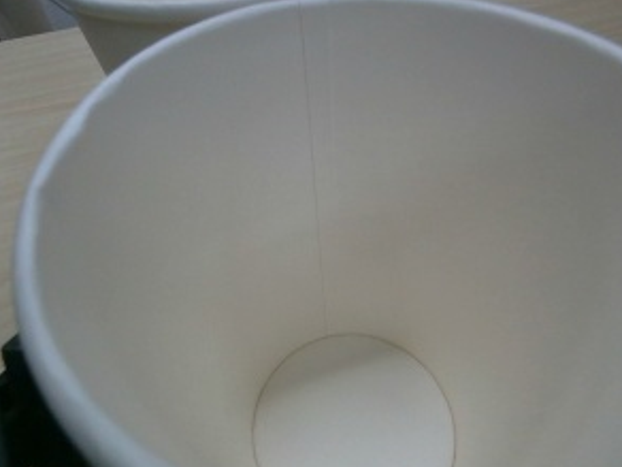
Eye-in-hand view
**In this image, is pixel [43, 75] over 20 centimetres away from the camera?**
yes

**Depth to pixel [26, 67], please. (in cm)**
roughly 30 centimetres

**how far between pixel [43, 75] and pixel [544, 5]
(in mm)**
roughly 340 millimetres

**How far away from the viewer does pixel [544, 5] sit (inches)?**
roughly 13 inches

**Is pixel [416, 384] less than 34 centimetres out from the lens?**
yes

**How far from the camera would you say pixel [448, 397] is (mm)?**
roughly 136 millimetres

